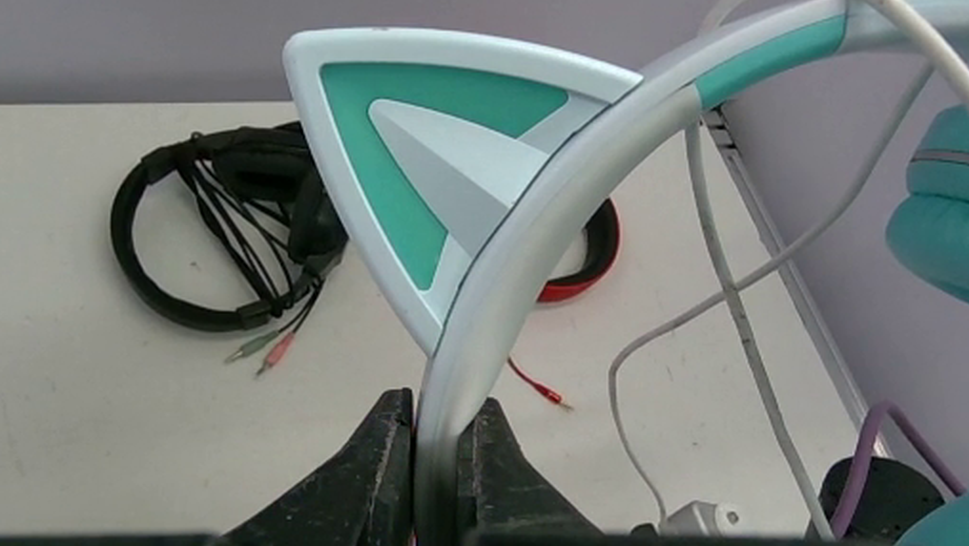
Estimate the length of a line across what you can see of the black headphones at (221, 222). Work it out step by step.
True size ≈ 16.3 cm
Edge pixels: (186, 140), (264, 323)
Size in the image = sqrt((264 - 186)^2 + (323 - 140)^2) = 199 px
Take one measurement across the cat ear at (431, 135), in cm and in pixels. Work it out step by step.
True size ≈ 4.2 cm
Edge pixels: (301, 35), (515, 200)
Size in the image = sqrt((515 - 301)^2 + (200 - 35)^2) = 270 px
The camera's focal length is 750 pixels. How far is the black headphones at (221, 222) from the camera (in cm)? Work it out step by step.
Distance = focal length * true size / size in the image = 750 * 16.3 / 199 = 61.4 cm
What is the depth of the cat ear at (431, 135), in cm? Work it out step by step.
Distance = focal length * true size / size in the image = 750 * 4.2 / 270 = 11.7 cm
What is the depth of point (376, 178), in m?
0.118
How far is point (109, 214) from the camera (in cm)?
60.6
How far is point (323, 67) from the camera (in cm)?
11.5
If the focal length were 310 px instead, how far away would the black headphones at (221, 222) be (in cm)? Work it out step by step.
Distance = focal length * true size / size in the image = 310 * 16.3 / 199 = 25.4 cm
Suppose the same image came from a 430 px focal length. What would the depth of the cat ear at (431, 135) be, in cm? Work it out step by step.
Distance = focal length * true size / size in the image = 430 * 4.2 / 270 = 6.7 cm
